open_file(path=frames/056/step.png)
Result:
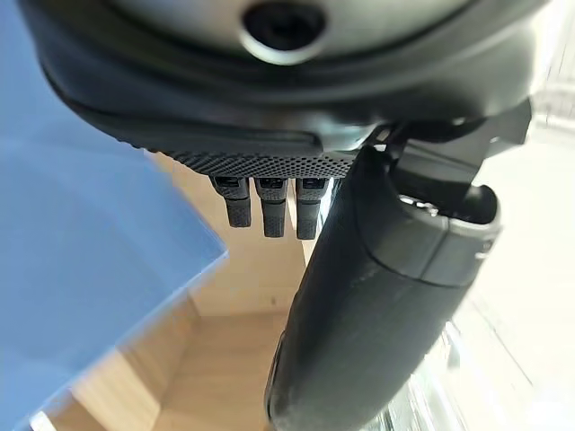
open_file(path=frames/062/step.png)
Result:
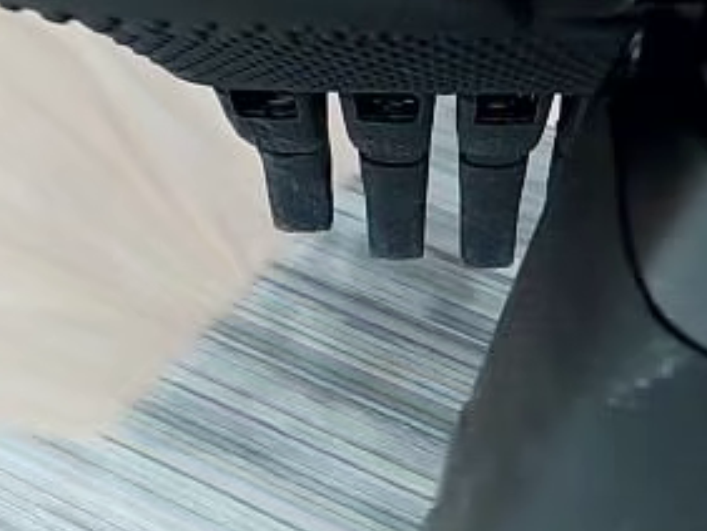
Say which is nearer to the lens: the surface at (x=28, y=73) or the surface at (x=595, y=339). The surface at (x=595, y=339)
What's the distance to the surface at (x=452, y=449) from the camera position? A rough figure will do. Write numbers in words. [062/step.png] Eight centimetres
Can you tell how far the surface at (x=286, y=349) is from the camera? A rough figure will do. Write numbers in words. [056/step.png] Seven centimetres
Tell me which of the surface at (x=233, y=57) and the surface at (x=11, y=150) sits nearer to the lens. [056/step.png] The surface at (x=233, y=57)
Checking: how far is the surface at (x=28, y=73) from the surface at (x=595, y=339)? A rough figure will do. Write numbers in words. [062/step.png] Thirty-two centimetres
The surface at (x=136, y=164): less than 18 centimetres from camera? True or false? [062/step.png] False
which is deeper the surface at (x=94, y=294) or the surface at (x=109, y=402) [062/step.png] The surface at (x=109, y=402)
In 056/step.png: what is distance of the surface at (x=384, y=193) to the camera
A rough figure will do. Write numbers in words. Five centimetres
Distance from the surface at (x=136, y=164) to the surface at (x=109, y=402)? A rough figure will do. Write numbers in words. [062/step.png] Twenty-three centimetres
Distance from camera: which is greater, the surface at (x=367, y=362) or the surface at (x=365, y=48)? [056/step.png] The surface at (x=367, y=362)
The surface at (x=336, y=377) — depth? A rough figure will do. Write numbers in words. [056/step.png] Six centimetres
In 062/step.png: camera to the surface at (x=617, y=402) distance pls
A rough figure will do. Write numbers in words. Six centimetres
